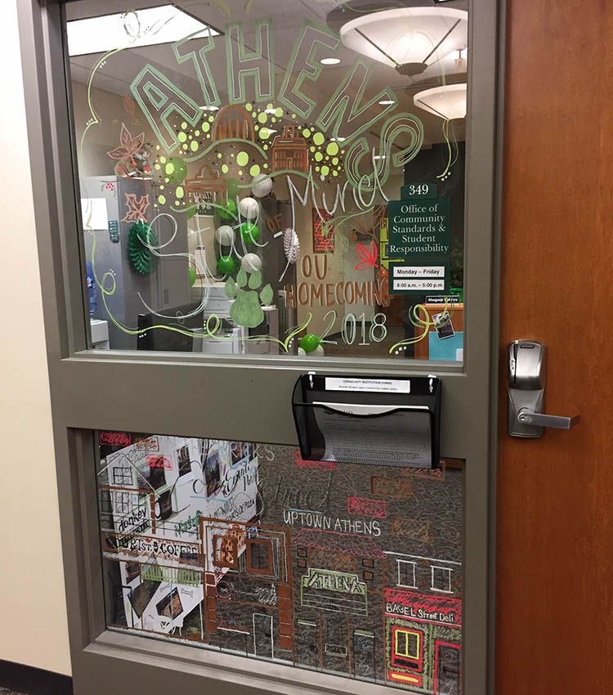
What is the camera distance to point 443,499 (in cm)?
160

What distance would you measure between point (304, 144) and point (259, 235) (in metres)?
0.25

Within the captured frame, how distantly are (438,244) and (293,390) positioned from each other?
500 millimetres

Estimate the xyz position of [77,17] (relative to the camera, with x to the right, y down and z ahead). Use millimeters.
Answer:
(-625, -899, 1751)

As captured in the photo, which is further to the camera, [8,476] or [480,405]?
[8,476]

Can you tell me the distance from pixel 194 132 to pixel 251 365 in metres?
0.63

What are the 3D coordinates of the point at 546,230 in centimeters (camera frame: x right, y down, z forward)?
(53, -26, 142)

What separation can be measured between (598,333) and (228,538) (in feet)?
3.66

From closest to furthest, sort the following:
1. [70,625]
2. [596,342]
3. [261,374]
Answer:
[596,342] → [261,374] → [70,625]

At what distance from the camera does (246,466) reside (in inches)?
69.2

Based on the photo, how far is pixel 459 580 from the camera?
1621 millimetres

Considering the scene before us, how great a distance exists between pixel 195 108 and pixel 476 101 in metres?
0.72

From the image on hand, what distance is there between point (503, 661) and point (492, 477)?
1.54 feet

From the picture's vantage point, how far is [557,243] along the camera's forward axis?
1417mm

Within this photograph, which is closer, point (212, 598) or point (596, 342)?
point (596, 342)

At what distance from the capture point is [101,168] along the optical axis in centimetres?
178

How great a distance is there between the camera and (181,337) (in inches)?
69.9

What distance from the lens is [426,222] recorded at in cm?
152

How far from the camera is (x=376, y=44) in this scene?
4.95 ft

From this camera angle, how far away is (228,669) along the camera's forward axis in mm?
1826

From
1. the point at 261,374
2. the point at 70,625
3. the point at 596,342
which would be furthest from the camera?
the point at 70,625

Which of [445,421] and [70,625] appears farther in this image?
[70,625]

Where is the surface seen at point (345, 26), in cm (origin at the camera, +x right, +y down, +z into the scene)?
(9, -76, 152)
